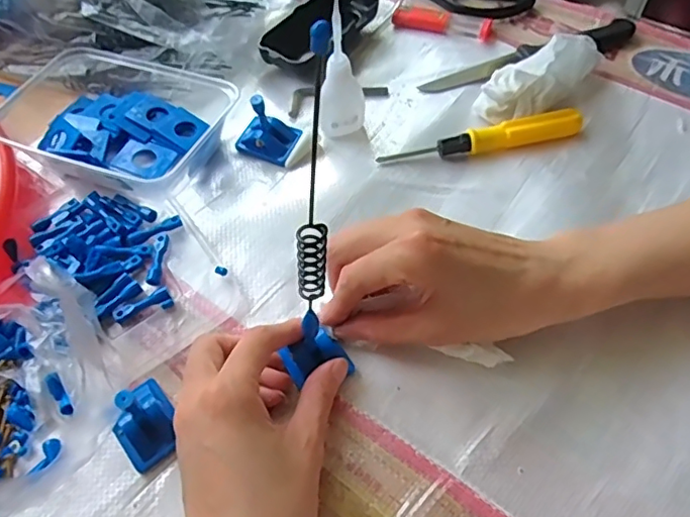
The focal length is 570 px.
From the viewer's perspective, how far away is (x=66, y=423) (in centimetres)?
31.5

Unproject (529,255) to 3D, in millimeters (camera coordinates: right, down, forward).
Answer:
(97, -1, 308)

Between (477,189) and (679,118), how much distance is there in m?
0.164

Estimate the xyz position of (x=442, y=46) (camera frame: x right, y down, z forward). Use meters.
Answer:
(0.081, -0.177, 0.482)

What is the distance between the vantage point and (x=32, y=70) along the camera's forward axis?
0.484 metres

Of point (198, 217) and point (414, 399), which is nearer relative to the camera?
point (414, 399)

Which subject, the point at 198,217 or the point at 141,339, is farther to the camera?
the point at 198,217

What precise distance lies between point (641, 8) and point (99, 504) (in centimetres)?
205.2

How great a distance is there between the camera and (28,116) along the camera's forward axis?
483 mm

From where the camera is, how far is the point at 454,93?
0.446m

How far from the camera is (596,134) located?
16.70 inches

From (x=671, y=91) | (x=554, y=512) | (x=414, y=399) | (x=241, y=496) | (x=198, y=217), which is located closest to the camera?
(x=241, y=496)

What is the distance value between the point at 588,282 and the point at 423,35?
28.0 cm

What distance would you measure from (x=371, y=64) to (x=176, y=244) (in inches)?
9.08

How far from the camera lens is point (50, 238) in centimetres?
38.3

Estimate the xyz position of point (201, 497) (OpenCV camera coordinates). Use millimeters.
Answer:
(-64, 107, 249)

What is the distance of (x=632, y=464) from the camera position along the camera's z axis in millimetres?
298

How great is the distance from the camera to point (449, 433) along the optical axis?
0.310 m

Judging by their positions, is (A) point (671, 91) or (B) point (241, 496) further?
(A) point (671, 91)

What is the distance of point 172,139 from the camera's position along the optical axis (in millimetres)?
422

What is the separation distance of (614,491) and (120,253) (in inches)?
12.48

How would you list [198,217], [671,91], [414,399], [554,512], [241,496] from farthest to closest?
[671,91] → [198,217] → [414,399] → [554,512] → [241,496]

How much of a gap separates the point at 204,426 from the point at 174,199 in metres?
0.203
